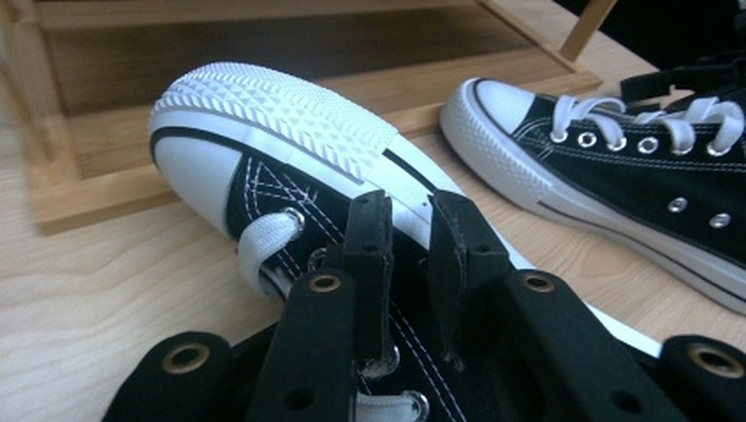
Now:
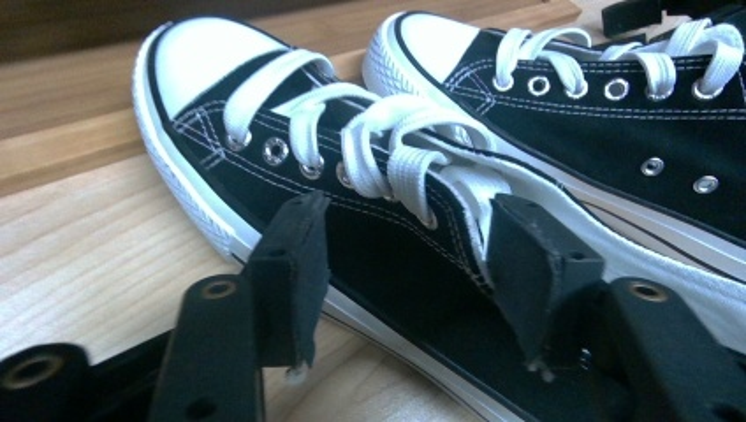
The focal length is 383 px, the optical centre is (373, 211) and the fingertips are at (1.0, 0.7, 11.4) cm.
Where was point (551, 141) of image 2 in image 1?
[596, 182]
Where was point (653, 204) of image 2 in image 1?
[678, 235]
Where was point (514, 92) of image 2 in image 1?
[568, 143]
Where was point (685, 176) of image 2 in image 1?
[703, 213]
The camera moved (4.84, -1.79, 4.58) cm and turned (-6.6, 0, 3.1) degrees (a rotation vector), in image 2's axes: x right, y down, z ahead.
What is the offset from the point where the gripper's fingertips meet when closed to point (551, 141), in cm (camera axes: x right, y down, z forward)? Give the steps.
Match in image 1: (596, 182)
Lens distortion: small
With the camera's turn undone = (596, 182) rotated by (6.6, 0, -3.1) degrees = (597, 125)
Shift in x = 597 - 551 = 46 px
Pixels from centre = 597 - 373 = 224 px
Depth = (focal length * move right - pixels from centre * move ahead) / shift = (383 * 4.84 - 224 * 4.58) / 46 = (1853.72 - 1025.92) / 46 = 827.8 / 46 = 18.0 cm
Right of the camera = (x - centre x) * depth / focal length = (551 - 373) * 18.0 / 383 = 8.4 cm
Down from the camera = (y - centre y) * depth / focal length = (141 - 211) * 18.0 / 383 = -3.3 cm
Offset = (right, down, depth) - fingertips = (8.4, -3.3, 18.0) - (1.0, 0.7, 11.4) = (7.4, -4.0, 6.6) cm
Is that point where the fingertips would close? no
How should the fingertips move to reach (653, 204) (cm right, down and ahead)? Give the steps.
Match in image 1: (678, 235)
Lens distortion: small
With the camera's turn undone = (678, 235) rotated by (6.6, 0, -3.1) degrees = (678, 174)
Shift in y = 174 - 204 = -30 px
Pixels from centre = 174 - 211 = -37 px
Depth = (focal length * move down - pixels from centre * move ahead) / shift = (383 * (-1.79) - (-37) * 4.58) / (-30) = (-685.57 - (-169.46)) / (-30) = -516.11 / (-30) = 17.2 cm
Right of the camera = (x - centre x) * depth / focal length = (653 - 373) * 17.2 / 383 = 12.6 cm
Down from the camera = (y - centre y) * depth / focal length = (204 - 211) * 17.2 / 383 = -0.3 cm
Offset = (right, down, depth) - fingertips = (12.6, -0.3, 17.2) - (1.0, 0.7, 11.4) = (11.6, -1.0, 5.8) cm
Is that point where the fingertips would close? no
